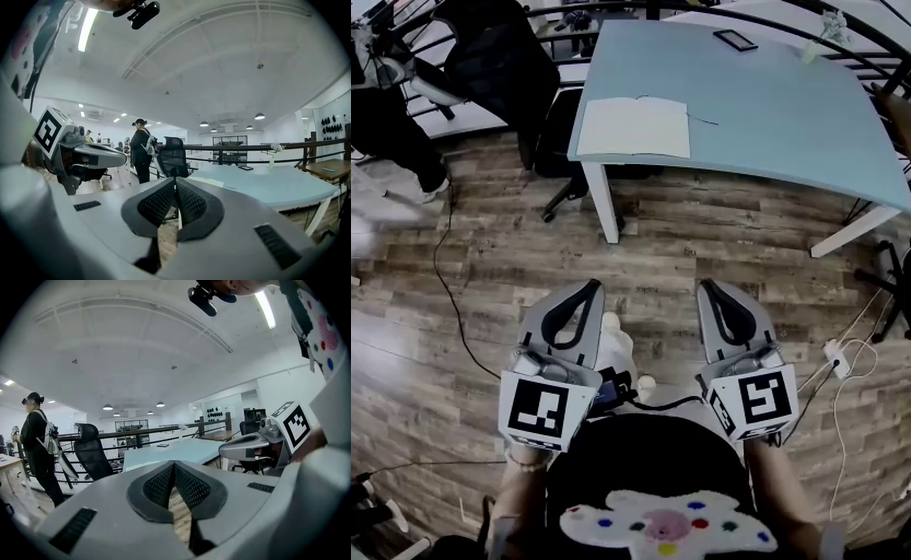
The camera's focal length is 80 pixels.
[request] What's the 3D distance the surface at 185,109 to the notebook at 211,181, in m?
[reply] approx. 4.50 metres
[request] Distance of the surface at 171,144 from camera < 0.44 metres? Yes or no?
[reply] no
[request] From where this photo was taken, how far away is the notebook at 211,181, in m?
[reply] approx. 0.58 metres
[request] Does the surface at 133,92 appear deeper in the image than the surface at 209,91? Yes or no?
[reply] no
